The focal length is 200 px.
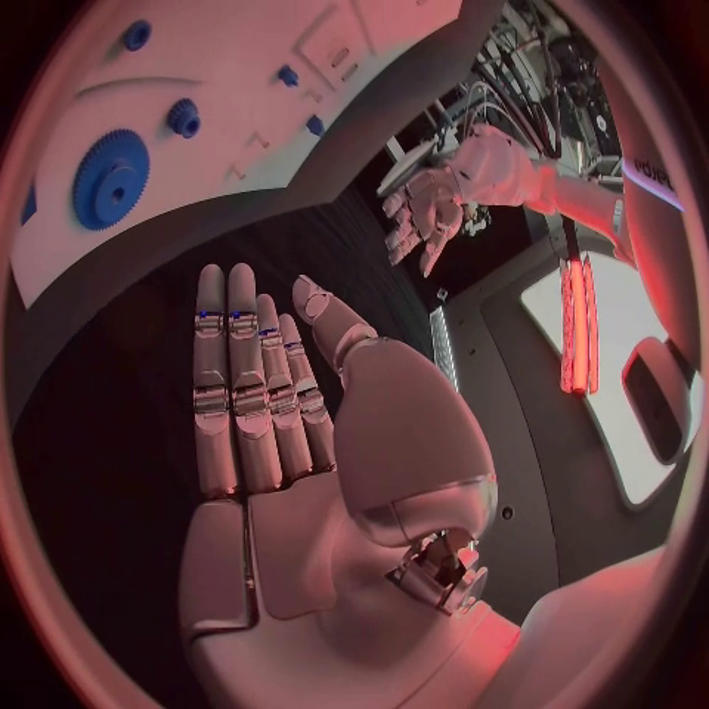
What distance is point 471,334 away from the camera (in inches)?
84.53

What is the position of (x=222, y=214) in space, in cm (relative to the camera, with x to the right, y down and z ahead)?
(-18.6, -16.4, 23.0)

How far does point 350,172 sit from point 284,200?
29.4 cm

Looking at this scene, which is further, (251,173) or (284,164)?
(284,164)

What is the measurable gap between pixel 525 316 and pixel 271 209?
8.200ft

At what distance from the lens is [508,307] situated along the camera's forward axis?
1.92 meters

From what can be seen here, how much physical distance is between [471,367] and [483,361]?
139mm

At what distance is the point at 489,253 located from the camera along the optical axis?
90.78 inches

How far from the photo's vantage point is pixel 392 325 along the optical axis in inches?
64.43

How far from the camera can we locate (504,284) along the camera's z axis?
214.5 centimetres

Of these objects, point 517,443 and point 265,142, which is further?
point 517,443

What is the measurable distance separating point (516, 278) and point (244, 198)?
10.015 ft

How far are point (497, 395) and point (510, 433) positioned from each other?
347 mm

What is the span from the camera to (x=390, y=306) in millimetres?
1733

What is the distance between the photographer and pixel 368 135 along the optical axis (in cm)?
37.1

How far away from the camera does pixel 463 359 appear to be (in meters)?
2.04

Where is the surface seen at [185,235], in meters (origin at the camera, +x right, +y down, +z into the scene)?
(-0.211, -0.123, 0.188)

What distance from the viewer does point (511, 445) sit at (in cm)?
118.6

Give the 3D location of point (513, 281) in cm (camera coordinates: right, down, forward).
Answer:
(218.9, -78.1, 204.9)

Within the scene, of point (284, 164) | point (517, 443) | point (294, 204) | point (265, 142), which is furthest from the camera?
point (517, 443)

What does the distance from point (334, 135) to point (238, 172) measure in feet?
0.67

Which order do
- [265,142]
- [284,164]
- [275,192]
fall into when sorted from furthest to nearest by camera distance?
[275,192] > [284,164] > [265,142]

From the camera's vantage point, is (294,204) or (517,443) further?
(517,443)
